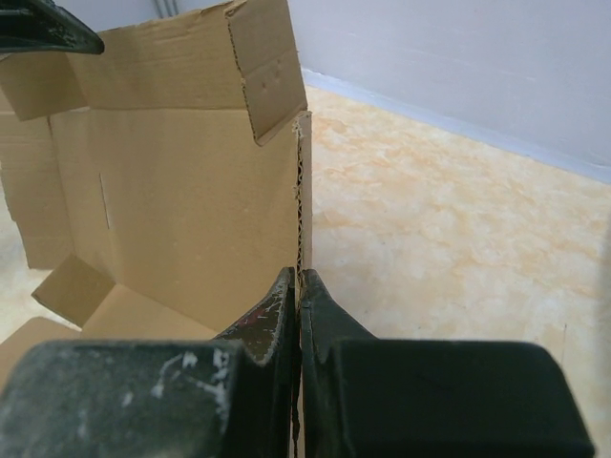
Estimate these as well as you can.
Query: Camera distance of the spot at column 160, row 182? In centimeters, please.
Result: 28.4
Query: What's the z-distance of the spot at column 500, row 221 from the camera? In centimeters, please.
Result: 44.0
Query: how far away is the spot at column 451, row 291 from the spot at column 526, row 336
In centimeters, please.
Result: 7.7
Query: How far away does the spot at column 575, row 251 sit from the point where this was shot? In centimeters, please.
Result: 40.6
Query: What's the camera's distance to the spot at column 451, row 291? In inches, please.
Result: 15.1
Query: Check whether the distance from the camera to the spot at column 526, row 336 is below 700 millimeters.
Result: yes
